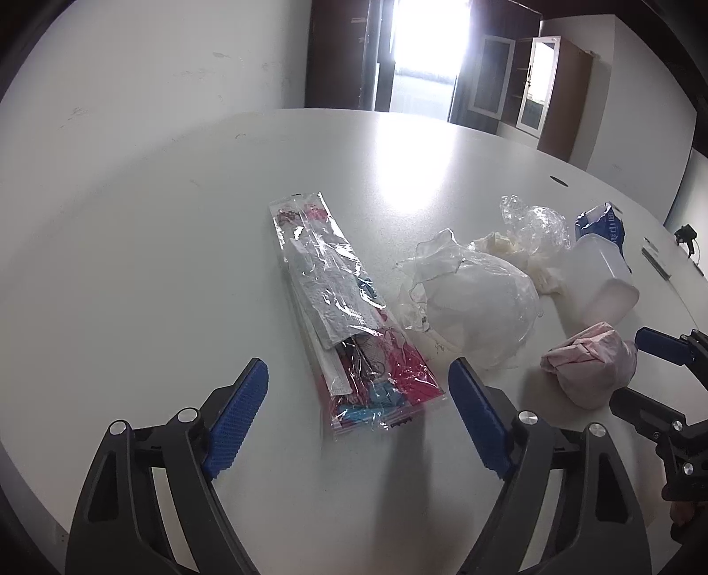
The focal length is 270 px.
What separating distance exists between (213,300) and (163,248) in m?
0.10

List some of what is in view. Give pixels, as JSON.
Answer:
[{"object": "bright glazed doorway", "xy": [424, 40]}, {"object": "long clear packet", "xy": [349, 336]}]

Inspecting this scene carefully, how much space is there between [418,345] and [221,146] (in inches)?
21.51

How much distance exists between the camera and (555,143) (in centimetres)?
164.5

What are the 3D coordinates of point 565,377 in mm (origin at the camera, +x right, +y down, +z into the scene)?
(127, 51, 125)

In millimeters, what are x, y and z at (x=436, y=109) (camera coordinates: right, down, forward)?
(988, -2288, 2731)

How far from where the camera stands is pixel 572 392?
0.12 metres

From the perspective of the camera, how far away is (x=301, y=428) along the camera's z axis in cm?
11.6

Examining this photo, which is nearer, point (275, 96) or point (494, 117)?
point (275, 96)

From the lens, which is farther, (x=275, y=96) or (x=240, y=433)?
(x=275, y=96)

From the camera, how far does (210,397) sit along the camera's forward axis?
7.9 cm

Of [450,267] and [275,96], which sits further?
[275,96]

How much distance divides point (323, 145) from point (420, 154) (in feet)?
0.59

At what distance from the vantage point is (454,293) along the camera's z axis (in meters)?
0.13

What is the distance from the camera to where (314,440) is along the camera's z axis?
11.3cm

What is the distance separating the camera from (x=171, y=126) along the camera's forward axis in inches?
21.11

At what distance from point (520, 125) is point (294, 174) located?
2738mm

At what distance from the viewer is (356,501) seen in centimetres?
9.3
